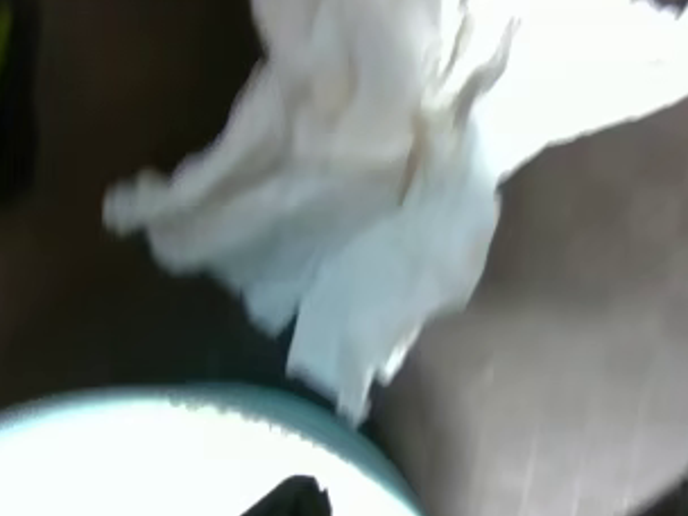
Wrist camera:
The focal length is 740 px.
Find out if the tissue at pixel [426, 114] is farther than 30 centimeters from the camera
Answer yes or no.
no
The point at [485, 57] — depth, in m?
0.14 meters.
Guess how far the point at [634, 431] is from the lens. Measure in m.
About 0.17 meters from the camera.
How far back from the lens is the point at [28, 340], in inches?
Somewhere near 7 inches.
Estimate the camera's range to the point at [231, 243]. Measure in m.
It's 0.17 meters away.
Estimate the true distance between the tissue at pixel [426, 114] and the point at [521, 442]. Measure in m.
approx 0.08 meters
